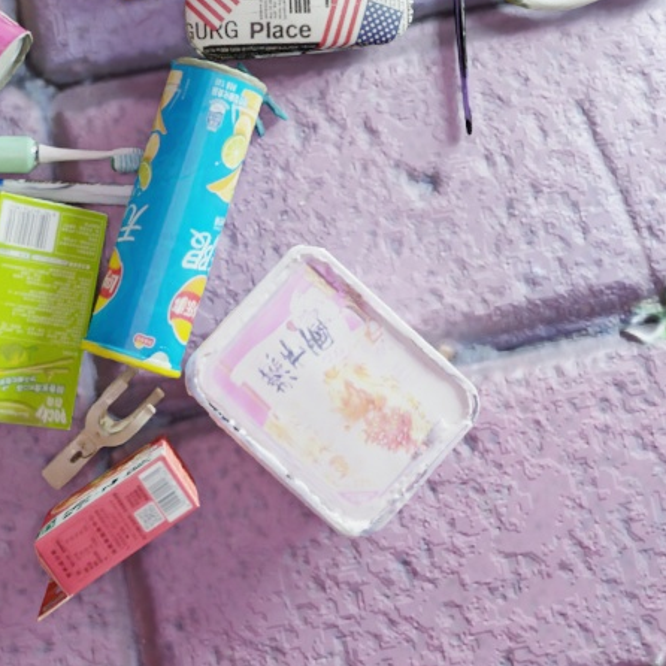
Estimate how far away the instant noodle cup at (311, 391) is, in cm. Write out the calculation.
Edges: (235, 307), (425, 482)
Physical size across the line of sight ≈ 18.0 cm
Size in the image = √((425 - 235)² + (482 - 307)²) = 258 px
Focal length ≈ 1370 px
Distance from the camera = focal length · physical size / size in the image = 1370 · 18.0 / 258 = 95.6 cm
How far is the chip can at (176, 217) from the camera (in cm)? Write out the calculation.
Edges: (224, 64), (129, 367)
Physical size across the line of sight ≈ 21.8 cm
Size in the image = √((224 - 129)² + (367 - 64)²) = 318 px
Distance from the camera = focal length · physical size / size in the image = 1370 · 21.8 / 318 = 93.9 cm
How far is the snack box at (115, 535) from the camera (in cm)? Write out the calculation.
Edges: (38, 613), (199, 496)
Physical size across the line of sight ≈ 13.3 cm
Size in the image = √((199 - 38)² + (613 - 496)²) = 199 px
Distance from the camera = focal length · physical size / size in the image = 1370 · 13.3 / 199 = 91.6 cm
